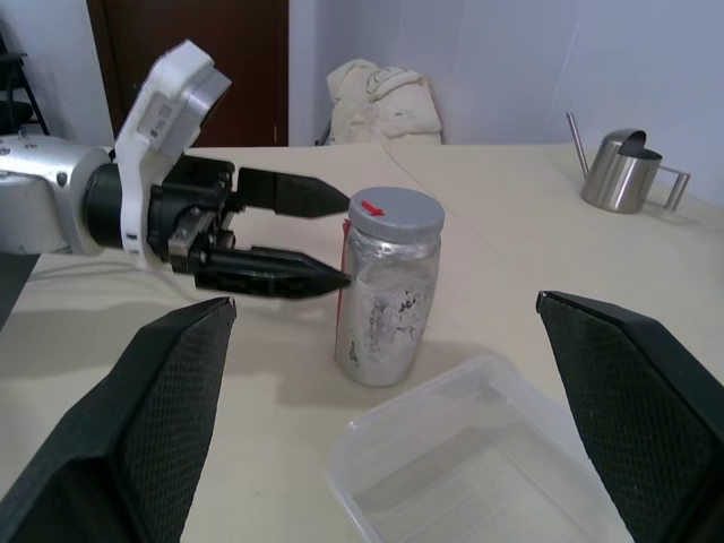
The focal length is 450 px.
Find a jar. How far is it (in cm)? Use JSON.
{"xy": [390, 257], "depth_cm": 22.6}
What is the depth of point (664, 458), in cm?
6.3
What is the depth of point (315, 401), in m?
0.258
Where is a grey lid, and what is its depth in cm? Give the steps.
Pixel: (413, 217)
Endpoints: (350, 208), (444, 222)
Apparent size = √((444 − 350)² + (222 − 208)²) = 95 px
Physical size ≈ 4.9 cm
Distance = focal length × physical size ÷ apparent size = 450 × 4.9 ÷ 95 = 23.2 cm
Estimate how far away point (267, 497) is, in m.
0.204
